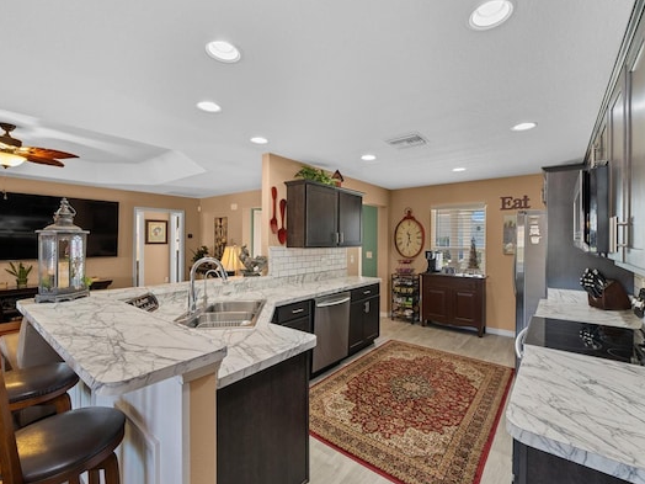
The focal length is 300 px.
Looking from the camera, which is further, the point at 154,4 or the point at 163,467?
the point at 154,4

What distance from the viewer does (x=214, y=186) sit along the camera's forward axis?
5628mm

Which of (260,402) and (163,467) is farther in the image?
(260,402)

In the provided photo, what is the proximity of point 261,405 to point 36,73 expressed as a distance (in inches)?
90.3

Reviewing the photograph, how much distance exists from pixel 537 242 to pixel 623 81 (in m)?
2.59

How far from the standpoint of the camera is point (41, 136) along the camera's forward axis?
335 cm

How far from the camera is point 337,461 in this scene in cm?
196

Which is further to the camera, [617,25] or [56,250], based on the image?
[56,250]

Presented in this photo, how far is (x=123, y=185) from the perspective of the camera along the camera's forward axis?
531 cm

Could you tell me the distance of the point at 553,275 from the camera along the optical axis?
9.44 feet

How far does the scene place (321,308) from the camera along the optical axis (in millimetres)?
3102

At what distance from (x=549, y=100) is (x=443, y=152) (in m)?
1.22

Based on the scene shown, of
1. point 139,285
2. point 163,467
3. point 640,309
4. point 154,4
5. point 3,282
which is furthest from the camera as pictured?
point 139,285

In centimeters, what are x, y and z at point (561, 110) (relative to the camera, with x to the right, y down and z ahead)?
(175, -96, 213)

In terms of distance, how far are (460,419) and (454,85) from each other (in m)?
2.47

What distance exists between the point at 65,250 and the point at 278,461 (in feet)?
5.85

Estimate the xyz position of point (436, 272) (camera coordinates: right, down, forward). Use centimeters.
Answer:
(190, 51, 487)

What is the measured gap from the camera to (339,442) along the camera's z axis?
6.94 ft

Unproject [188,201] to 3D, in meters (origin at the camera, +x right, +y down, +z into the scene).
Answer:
(-3.07, -0.94, 7.00)

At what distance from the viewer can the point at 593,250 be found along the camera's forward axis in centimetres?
151

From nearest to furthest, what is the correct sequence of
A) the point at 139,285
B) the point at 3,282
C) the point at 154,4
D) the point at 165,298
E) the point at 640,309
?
1. the point at 154,4
2. the point at 640,309
3. the point at 165,298
4. the point at 3,282
5. the point at 139,285

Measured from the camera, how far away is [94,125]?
2655mm

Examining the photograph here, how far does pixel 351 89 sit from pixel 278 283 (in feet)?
7.30
